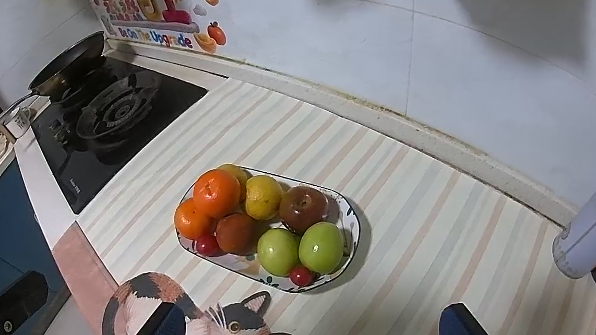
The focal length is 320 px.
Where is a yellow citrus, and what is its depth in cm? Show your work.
Location: (263, 198)
Opposite edges: (255, 219), (269, 176)
Span in pixels = sqrt((269 - 255)^2 + (219 - 176)^2) = 45 px
Physical span: about 6.0 cm
Distance from the camera = focal length * physical span / span in pixels = 320 * 6.0 / 45 = 42.7 cm
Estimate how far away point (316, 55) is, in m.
0.505
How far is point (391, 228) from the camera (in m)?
0.444
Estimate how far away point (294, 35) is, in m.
0.496
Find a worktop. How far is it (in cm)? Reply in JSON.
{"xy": [418, 330], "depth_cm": 36.6}
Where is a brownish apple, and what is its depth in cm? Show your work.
Location: (305, 208)
Opposite edges: (289, 228), (316, 189)
Span in pixels = sqrt((316 - 289)^2 + (228 - 189)^2) = 47 px
Physical span: about 6.1 cm
Distance from the camera = focal length * physical span / span in pixels = 320 * 6.1 / 47 = 41.5 cm
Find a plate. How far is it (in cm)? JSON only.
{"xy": [350, 247], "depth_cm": 41.0}
